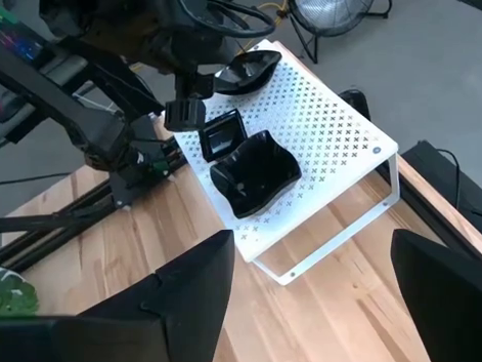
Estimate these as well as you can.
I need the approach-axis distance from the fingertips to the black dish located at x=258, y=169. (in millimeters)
280 millimeters.

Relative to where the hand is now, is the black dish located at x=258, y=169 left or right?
Left.

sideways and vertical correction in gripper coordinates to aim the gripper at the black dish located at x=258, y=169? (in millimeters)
Left 45 millimeters, down 67 millimeters.

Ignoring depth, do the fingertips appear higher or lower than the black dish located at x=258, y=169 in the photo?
Lower.

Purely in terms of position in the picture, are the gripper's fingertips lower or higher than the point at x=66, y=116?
Lower.

